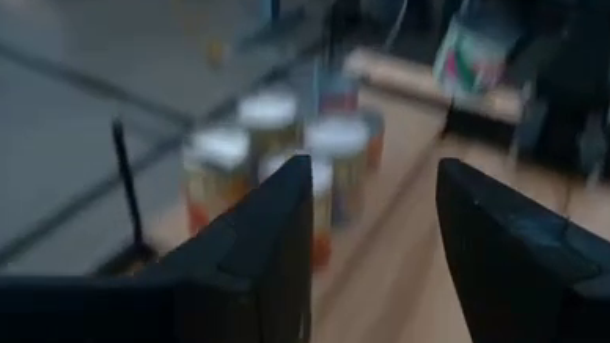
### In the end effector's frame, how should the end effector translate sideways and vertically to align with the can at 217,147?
left 12.6 cm, down 15.4 cm

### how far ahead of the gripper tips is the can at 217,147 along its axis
34.4 cm

